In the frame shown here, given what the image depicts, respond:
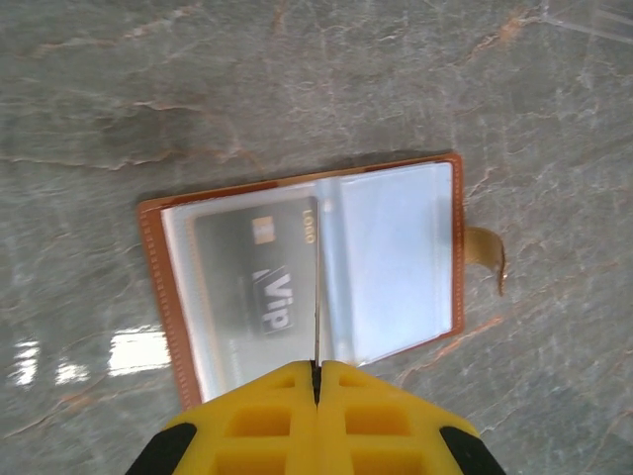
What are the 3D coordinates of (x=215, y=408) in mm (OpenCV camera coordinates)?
(-17, 30, 69)

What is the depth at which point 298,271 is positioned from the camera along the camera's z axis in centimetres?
17.5

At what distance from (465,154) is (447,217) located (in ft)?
0.119

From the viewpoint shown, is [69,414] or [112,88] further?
[69,414]

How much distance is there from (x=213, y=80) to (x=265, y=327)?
10.6 centimetres

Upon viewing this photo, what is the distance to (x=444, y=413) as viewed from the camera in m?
0.067

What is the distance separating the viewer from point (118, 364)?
0.542 feet

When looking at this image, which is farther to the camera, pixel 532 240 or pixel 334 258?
pixel 532 240

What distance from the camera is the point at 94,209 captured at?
14.8 cm

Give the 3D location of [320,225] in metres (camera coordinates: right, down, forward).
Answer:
(0.004, -0.006, 0.174)

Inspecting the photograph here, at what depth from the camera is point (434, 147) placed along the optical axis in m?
0.199

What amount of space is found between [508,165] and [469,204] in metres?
0.034

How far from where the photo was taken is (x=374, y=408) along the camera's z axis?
0.070 meters

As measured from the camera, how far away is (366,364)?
21.6 centimetres

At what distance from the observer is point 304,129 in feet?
0.563

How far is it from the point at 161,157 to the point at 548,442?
0.347 meters

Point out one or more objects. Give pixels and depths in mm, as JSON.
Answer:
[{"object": "leather strap", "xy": [486, 252], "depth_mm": 210}]

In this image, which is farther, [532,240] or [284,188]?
[532,240]
